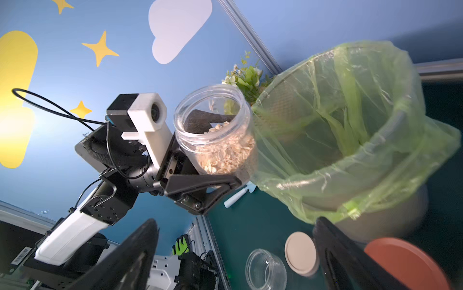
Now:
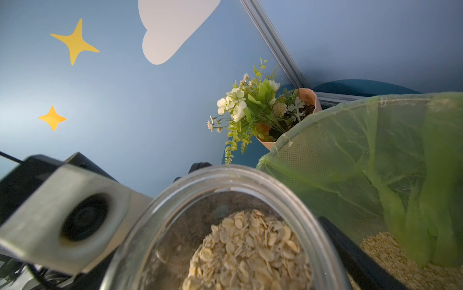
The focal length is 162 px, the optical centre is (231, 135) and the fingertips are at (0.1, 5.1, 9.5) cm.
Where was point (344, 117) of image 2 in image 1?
[299, 73]
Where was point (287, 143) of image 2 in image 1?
[266, 96]
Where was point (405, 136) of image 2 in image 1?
[331, 77]
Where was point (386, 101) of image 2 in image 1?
[317, 56]
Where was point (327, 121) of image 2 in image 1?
[290, 77]
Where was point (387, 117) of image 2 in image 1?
[320, 66]
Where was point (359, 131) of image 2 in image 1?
[308, 80]
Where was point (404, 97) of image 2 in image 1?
[325, 52]
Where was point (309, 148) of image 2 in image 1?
[282, 99]
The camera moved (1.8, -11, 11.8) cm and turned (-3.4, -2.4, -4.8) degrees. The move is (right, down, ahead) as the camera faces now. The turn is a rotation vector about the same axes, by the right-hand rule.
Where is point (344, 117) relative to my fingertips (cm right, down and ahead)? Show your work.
Same point in image 1: (299, 73)
Lens distortion: small, but non-square pixels can throw off triangulation
Depth: about 22.1 cm
Right of the camera: about 15.3 cm
Down from the camera: about -2.3 cm
Offset = (right, down, depth) - fingertips = (15.3, -2.3, 22.1) - (0.1, 5.1, 9.5) = (15.2, -7.4, 12.6) cm
Between the fingers? no
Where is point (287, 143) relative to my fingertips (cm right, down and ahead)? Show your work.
Same point in image 1: (266, 96)
Lens distortion: small, but non-square pixels can throw off triangulation
Depth: about 25.1 cm
Right of the camera: about 8.6 cm
Down from the camera: about 1.1 cm
Offset = (right, down, depth) - fingertips = (8.6, 1.1, 25.1) - (0.1, 5.1, 9.5) = (8.5, -4.0, 15.6) cm
Between the fingers? no
